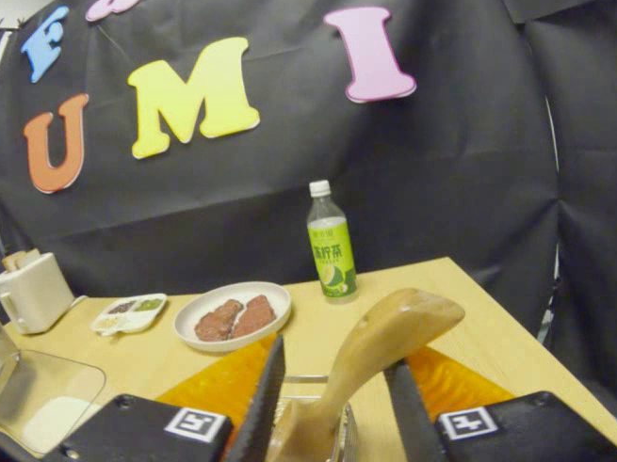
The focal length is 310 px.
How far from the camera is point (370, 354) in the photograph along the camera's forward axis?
0.113 metres

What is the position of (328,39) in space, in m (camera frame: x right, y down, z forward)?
(0.038, -0.490, 0.548)

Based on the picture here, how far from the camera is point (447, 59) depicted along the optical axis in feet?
1.770

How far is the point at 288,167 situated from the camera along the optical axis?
2.061 ft

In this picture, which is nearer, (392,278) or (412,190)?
(392,278)

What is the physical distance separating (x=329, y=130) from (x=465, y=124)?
319 millimetres

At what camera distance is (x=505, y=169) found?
0.595 meters

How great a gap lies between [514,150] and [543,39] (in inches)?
14.15

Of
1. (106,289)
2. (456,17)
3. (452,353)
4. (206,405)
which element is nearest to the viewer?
(206,405)

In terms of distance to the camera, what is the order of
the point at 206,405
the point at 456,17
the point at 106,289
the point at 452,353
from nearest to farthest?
the point at 206,405 → the point at 452,353 → the point at 456,17 → the point at 106,289

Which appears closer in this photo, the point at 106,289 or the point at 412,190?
the point at 412,190

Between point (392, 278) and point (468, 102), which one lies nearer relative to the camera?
point (392, 278)

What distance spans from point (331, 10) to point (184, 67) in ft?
1.282

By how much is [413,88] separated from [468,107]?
0.151 m

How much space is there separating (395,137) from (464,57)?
308 millimetres

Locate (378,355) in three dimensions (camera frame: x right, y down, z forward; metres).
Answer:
(0.028, 0.059, 0.113)

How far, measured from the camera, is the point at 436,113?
0.582 metres

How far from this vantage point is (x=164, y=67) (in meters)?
0.591

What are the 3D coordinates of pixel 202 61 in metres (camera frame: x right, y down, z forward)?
(-0.265, -0.461, 0.589)

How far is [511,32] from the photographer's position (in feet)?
1.541

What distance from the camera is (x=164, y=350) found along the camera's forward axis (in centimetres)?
38.0

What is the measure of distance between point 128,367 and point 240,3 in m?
0.907

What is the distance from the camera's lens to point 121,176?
64.7 centimetres
